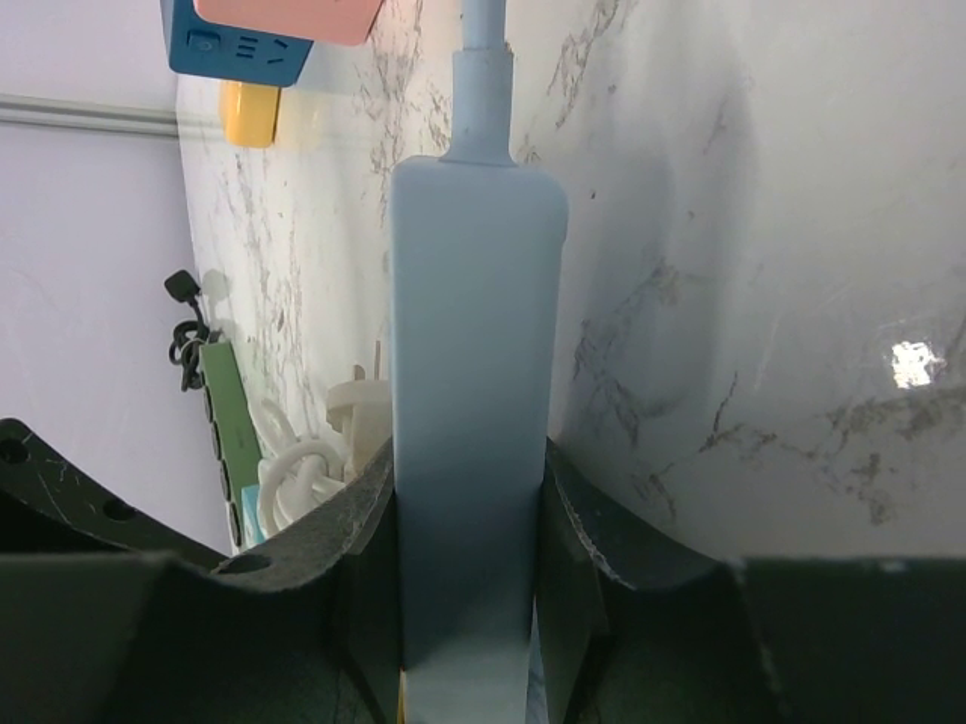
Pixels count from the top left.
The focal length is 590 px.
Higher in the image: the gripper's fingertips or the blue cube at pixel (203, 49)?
The blue cube at pixel (203, 49)
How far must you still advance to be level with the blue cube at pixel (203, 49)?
20.3 cm
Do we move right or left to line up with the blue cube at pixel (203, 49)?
Left
